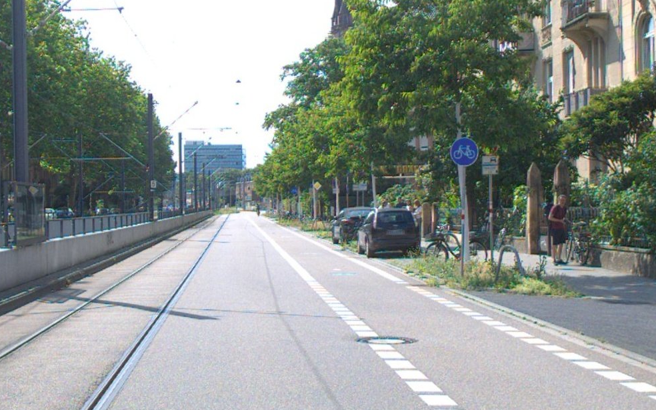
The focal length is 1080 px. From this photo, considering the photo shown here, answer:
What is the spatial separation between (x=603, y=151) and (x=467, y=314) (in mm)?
21339

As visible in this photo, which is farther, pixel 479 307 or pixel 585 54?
pixel 585 54

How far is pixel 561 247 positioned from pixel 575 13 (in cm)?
1934

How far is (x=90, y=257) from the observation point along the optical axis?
30014 mm

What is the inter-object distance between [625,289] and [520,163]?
1781cm

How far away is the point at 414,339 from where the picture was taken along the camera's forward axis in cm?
1335

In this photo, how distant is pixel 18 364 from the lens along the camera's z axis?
35.1 feet

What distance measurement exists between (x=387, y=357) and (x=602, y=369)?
7.11 feet

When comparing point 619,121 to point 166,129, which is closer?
point 619,121

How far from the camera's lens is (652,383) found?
9.95 meters

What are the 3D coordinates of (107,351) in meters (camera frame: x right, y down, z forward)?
(-2.43, 1.54, 11.75)

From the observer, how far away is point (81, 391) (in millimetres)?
8993

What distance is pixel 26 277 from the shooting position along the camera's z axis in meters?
20.7

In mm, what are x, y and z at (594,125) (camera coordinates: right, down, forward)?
(8656, -2456, 35817)

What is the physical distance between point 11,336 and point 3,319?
2.18 metres

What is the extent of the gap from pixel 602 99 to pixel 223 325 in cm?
2481

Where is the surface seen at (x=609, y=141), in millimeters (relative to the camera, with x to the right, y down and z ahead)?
(9339, -2033, 36634)

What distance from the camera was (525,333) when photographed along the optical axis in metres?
13.9

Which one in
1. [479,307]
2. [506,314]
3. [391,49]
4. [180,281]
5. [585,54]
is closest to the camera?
[506,314]

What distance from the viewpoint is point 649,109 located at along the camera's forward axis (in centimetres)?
3615

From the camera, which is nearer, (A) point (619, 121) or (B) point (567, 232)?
(B) point (567, 232)

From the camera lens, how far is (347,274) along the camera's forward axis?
1017 inches

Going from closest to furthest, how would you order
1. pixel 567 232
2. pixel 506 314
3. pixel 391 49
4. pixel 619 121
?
pixel 506 314, pixel 391 49, pixel 567 232, pixel 619 121
